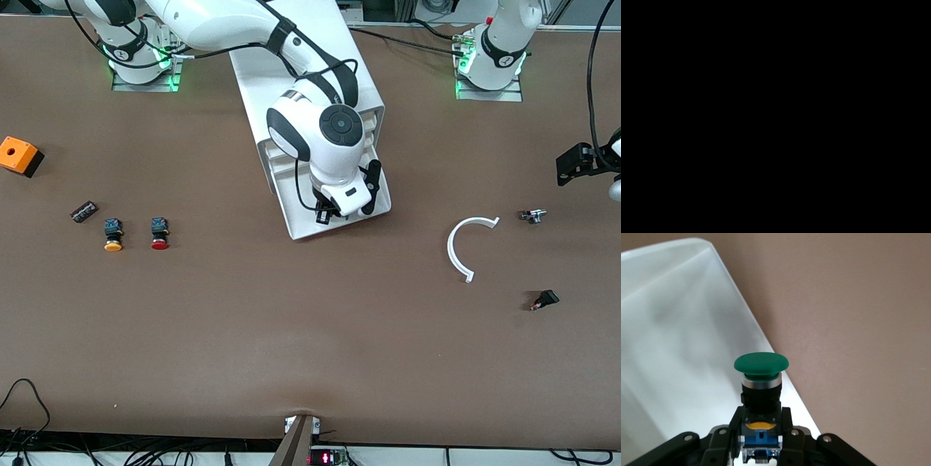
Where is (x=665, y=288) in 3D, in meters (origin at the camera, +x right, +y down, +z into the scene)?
(-0.150, -0.082, 0.248)

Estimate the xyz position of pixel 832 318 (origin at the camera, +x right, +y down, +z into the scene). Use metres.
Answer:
(0.080, -0.046, 0.269)

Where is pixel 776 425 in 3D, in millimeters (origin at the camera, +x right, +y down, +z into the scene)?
(-1, 50, 125)

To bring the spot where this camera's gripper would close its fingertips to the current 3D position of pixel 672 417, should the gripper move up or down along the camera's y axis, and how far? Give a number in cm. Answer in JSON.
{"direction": "down", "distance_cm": 3.9}

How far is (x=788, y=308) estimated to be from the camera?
0.870 ft

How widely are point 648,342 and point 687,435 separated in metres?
0.20

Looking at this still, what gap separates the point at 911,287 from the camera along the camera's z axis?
0.26m

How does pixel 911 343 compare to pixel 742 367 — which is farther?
pixel 911 343

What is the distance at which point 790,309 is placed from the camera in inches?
10.45

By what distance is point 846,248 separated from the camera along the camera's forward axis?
252 millimetres

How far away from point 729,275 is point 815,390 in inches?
8.24

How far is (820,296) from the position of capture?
263 mm

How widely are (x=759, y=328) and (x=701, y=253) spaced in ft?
0.41

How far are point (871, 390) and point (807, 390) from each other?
100 mm

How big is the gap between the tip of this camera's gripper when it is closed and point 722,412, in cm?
14.0

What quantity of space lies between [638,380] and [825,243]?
323 millimetres

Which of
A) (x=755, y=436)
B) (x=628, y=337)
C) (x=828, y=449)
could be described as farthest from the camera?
(x=628, y=337)

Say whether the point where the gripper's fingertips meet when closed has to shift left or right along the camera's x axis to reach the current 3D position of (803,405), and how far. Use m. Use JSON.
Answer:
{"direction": "right", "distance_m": 0.051}

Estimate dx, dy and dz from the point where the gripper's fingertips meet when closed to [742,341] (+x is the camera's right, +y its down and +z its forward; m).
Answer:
(-0.039, -0.072, 0.105)

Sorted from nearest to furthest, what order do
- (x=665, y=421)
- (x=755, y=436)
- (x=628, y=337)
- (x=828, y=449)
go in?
(x=828, y=449), (x=755, y=436), (x=628, y=337), (x=665, y=421)

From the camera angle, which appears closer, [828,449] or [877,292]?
[828,449]

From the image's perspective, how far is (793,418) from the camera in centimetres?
29.5

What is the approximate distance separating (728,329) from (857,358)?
194mm

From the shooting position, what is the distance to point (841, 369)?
0.927 ft

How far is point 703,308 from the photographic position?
0.843 feet

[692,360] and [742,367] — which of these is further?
[692,360]

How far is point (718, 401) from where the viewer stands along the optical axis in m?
0.28
